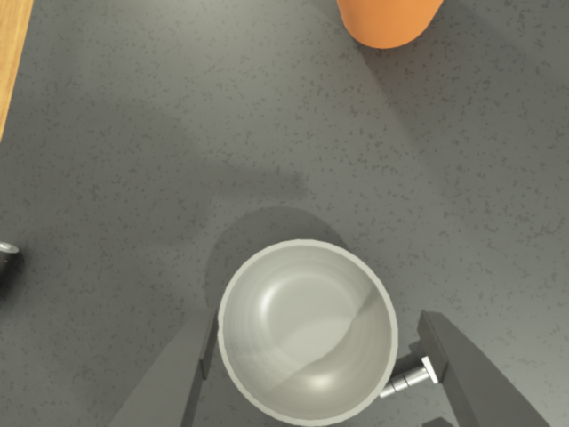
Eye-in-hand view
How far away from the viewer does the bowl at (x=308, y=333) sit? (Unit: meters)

About 0.209 m

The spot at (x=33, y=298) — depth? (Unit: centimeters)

About 25.2 cm

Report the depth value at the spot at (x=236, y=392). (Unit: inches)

About 8.6 in

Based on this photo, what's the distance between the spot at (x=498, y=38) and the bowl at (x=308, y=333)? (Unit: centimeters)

About 20.6 cm

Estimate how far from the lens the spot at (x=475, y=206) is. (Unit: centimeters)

About 20.1 cm

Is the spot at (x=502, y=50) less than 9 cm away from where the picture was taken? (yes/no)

No

